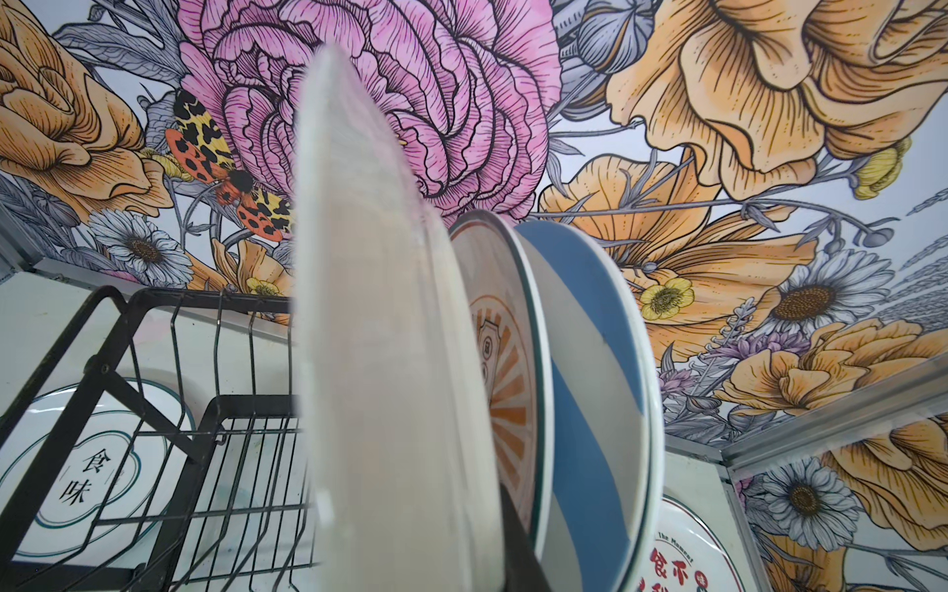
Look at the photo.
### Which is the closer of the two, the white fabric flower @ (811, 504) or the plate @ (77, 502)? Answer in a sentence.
In this photo, of the white fabric flower @ (811, 504) and the plate @ (77, 502), the one closer to the camera is the plate.

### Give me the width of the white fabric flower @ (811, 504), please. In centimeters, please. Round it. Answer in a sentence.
To fit around the white fabric flower @ (811, 504), the fingers should spread 11 cm.

